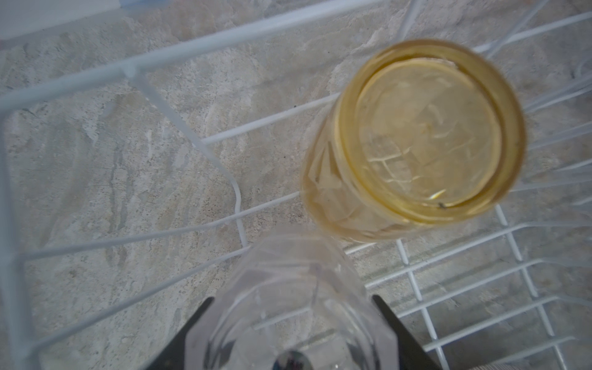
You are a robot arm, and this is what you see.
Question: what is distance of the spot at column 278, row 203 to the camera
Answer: 7.1 inches

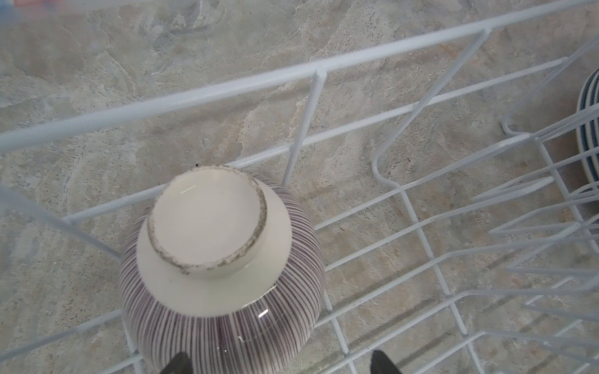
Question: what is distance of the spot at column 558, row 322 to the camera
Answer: 9.5 inches

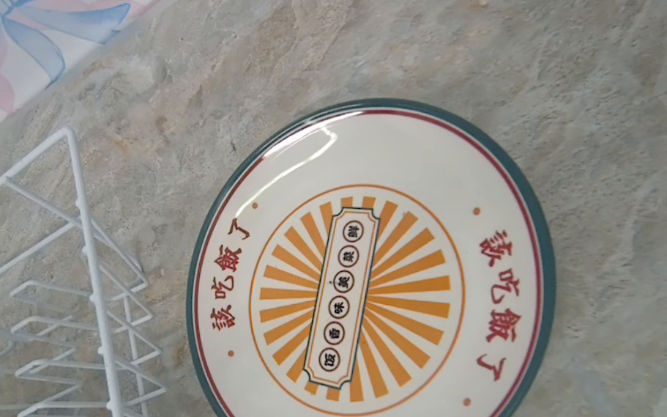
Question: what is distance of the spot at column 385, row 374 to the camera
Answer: 10.2 inches

